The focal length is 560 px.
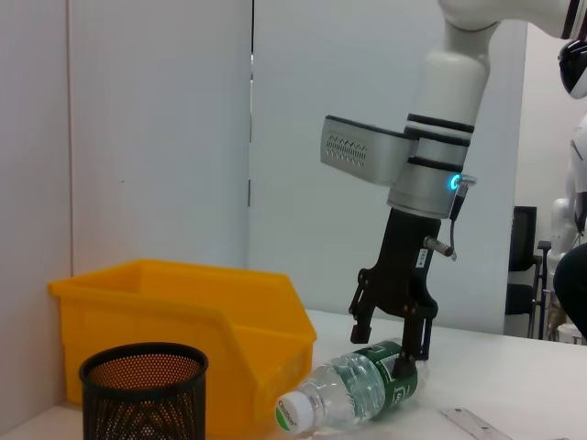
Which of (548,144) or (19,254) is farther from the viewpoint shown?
(548,144)

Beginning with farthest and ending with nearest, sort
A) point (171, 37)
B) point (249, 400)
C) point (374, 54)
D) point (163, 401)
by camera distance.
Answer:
point (374, 54) → point (171, 37) → point (249, 400) → point (163, 401)

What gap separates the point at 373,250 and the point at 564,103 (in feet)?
7.378

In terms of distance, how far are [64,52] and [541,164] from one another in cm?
265.2

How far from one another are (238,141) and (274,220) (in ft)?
0.463

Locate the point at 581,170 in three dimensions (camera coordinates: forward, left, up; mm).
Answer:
(2055, -1073, 190)

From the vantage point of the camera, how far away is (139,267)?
62.5cm

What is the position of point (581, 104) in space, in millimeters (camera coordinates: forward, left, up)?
(2646, -1377, 555)

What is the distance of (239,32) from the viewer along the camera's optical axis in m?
0.849

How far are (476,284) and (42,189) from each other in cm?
59.4

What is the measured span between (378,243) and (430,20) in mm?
329

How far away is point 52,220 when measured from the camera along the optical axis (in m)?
0.513

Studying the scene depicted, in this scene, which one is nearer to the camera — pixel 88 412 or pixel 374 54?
pixel 88 412

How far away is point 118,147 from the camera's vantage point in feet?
1.957

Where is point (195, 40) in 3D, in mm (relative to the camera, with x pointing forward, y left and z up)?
(729, 119, 236)

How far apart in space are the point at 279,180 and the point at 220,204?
0.119 meters

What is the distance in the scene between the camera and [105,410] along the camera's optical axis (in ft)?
1.094

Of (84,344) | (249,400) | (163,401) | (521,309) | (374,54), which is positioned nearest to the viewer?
(163,401)

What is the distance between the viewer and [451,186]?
451 millimetres

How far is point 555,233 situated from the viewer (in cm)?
233.3

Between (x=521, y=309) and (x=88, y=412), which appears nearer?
(x=88, y=412)

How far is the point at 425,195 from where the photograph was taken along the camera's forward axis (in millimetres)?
448

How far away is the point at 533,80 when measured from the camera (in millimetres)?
2712
